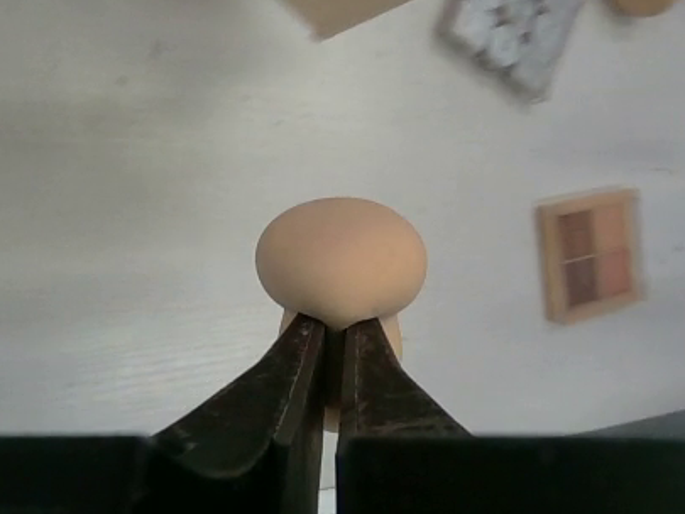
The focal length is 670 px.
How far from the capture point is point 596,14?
0.373 meters

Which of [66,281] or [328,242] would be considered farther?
[66,281]

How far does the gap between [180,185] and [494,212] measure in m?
0.165

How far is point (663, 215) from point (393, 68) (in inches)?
8.09

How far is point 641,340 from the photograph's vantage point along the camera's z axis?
0.406 metres

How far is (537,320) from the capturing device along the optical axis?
0.370 meters

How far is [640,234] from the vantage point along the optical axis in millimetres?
395

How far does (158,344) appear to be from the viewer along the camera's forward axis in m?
0.286

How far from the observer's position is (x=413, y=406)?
91 millimetres

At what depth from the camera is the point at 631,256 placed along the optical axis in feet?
1.276

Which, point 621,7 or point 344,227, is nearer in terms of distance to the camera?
point 344,227

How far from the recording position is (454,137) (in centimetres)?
34.0

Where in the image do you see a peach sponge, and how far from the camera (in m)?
(344, 252), 0.134 m

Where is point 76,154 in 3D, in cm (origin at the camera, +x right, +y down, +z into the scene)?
(-10.6, -4.1, 26.8)

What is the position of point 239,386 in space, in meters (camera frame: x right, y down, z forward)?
(-0.015, 0.019, 0.100)

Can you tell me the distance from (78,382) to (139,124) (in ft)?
0.358

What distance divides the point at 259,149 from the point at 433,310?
121 mm
